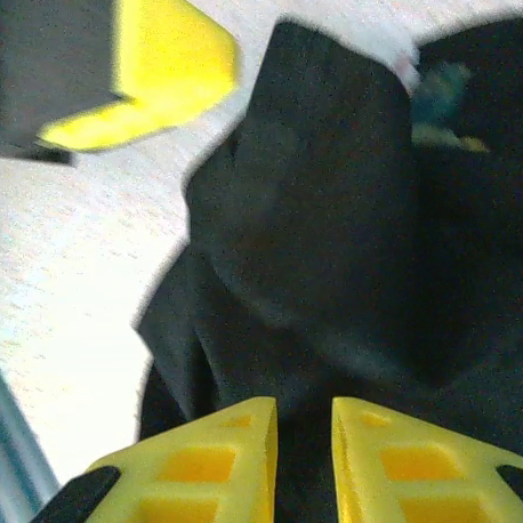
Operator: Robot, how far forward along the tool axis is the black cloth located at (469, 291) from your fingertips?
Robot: 8.3 centimeters.
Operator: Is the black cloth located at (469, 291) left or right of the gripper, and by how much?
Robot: For the black cloth located at (469, 291): 6.6 centimeters right.
